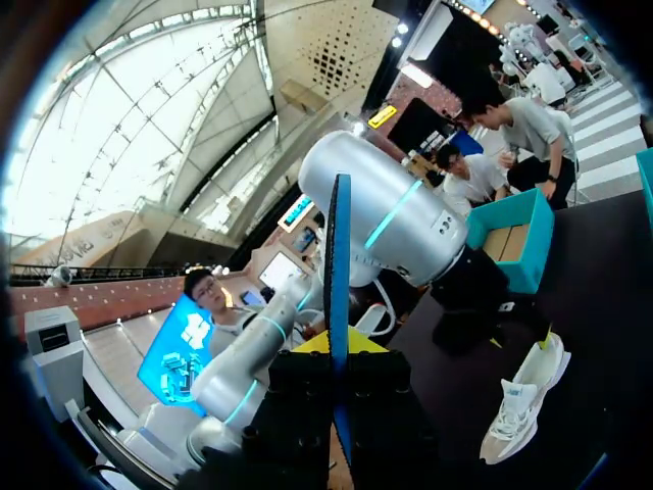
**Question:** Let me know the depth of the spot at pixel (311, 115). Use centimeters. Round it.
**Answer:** The camera is 568 cm from the spot at pixel (311, 115).

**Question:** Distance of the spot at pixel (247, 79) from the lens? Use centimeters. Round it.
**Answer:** Roughly 361 cm from the viewpoint.

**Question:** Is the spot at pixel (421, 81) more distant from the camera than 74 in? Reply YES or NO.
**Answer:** YES

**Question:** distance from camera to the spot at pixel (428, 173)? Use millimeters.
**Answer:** It's roughly 4847 mm from the lens.

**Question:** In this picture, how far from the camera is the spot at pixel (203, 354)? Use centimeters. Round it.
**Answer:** 114 cm or so.

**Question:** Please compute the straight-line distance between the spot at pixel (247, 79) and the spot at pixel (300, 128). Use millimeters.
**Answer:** Looks like 2504 mm.

